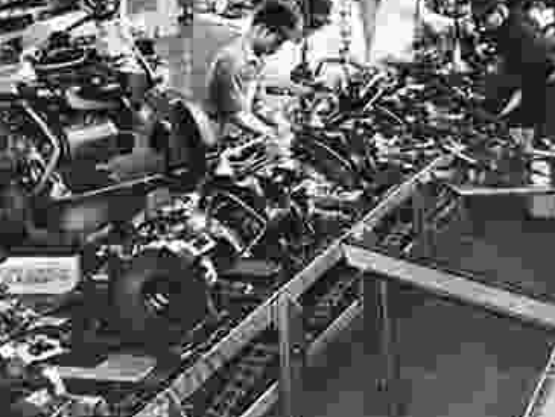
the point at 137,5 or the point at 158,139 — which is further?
the point at 137,5

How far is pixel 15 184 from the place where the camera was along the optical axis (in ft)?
12.9

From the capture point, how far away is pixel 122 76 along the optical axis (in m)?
4.49

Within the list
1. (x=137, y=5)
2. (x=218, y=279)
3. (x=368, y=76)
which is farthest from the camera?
(x=137, y=5)

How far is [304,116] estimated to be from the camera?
16.4ft

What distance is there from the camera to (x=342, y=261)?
4.58 metres

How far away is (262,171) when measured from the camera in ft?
13.7

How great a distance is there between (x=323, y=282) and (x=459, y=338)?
2.08 ft

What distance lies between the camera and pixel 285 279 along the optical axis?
381 cm

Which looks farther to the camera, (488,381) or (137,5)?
(137,5)

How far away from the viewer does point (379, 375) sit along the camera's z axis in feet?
14.8

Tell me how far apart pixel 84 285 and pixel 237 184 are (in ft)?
1.98

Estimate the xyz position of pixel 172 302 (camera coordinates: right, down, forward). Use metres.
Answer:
(-0.31, 0.28, 3.58)

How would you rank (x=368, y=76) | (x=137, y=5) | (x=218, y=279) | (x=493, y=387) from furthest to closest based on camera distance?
(x=137, y=5)
(x=368, y=76)
(x=493, y=387)
(x=218, y=279)

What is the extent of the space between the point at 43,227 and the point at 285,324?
893 millimetres

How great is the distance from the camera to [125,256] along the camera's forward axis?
3.59 m

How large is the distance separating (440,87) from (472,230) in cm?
97

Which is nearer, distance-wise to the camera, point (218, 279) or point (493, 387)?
point (218, 279)

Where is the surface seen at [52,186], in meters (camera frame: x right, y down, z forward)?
(-0.75, -0.07, 4.02)

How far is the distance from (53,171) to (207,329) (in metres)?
0.94

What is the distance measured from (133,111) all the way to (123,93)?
0.25 feet

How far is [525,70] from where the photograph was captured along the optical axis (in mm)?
5761

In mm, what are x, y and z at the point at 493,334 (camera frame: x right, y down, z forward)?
(896, 519, 5081)
